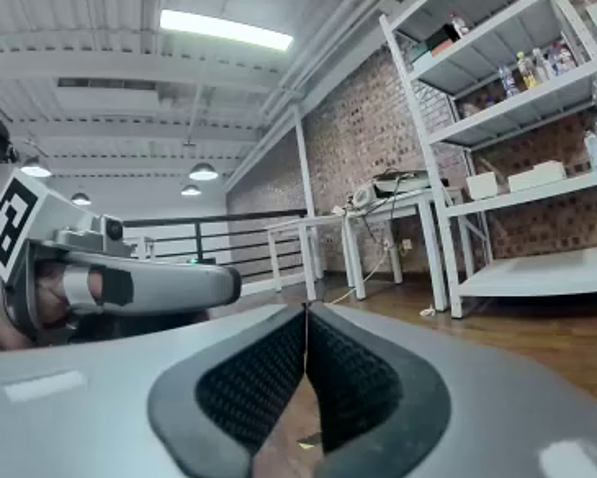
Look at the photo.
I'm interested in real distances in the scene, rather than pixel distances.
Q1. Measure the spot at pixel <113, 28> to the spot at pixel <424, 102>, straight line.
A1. About 10.0 ft

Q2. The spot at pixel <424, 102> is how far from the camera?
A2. About 5.4 ft

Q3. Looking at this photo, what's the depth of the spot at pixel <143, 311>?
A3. About 0.4 ft

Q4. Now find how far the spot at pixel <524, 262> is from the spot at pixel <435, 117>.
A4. About 4.0 ft

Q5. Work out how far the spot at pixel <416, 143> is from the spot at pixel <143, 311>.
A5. About 7.0 ft

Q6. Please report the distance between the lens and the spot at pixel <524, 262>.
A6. About 3.6 ft

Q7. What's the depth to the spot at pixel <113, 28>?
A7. About 5.2 ft

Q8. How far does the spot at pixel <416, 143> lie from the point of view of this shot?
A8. About 5.9 ft

